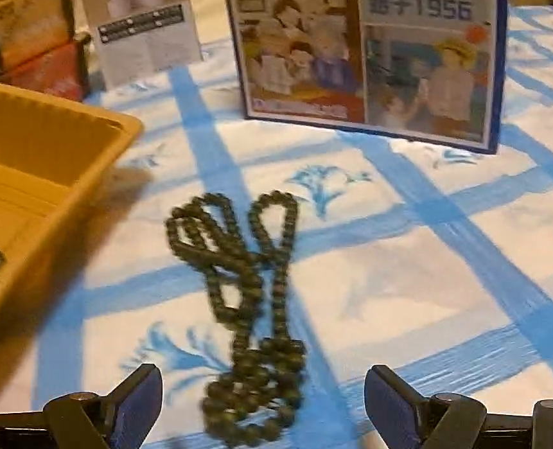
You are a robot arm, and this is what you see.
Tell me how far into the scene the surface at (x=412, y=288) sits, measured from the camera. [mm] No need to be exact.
238

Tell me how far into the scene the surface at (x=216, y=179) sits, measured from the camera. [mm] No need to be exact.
349

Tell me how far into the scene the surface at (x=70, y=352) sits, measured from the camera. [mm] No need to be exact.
229

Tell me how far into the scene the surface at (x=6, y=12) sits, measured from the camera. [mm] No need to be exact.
452

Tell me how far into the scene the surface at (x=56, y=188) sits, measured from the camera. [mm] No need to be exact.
358

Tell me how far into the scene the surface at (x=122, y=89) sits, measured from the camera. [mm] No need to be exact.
573

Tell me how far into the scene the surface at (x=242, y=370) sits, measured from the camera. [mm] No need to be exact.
205

